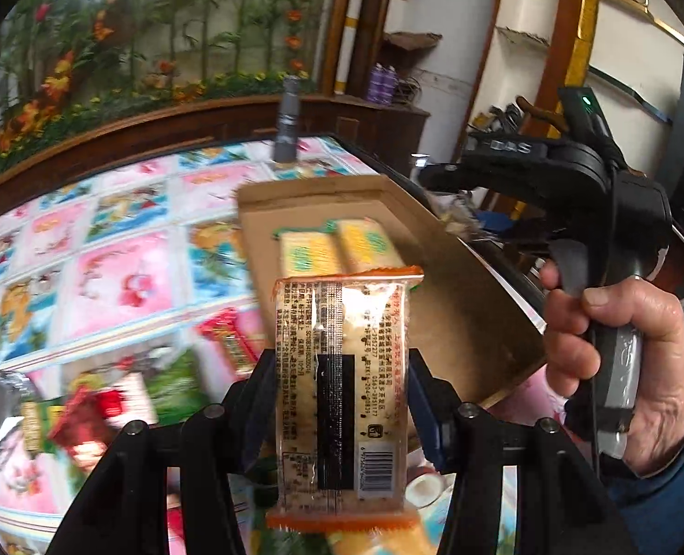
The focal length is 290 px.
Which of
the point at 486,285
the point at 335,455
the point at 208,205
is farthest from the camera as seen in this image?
the point at 208,205

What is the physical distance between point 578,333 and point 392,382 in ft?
0.332

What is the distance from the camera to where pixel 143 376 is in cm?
14.8

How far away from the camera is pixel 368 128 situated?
1.310 meters

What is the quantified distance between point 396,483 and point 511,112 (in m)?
1.410

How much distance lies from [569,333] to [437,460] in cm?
10.1

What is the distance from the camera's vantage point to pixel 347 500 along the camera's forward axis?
88mm

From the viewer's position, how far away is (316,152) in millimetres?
510

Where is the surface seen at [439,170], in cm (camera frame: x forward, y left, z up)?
(18.2, -6.8, 7.5)

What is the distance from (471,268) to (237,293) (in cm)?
22.7

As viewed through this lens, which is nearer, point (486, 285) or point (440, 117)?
point (486, 285)

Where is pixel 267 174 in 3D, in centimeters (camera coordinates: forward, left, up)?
(41.4, 11.6, 16.1)

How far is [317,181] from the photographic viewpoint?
1.109 feet

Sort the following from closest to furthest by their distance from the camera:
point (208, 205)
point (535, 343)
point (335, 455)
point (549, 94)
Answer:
point (335, 455) < point (535, 343) < point (208, 205) < point (549, 94)

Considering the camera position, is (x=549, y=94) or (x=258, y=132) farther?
(x=258, y=132)

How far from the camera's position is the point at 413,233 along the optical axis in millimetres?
344

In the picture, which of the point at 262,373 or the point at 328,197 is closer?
the point at 262,373

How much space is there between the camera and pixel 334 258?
9.94 inches

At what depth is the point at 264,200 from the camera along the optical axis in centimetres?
32.3

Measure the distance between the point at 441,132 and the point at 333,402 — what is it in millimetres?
1698

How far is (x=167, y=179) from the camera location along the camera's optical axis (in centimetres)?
37.3

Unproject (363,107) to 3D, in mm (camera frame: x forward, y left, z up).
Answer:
(1227, -107, 840)

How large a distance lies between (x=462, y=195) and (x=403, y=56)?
5.325 ft
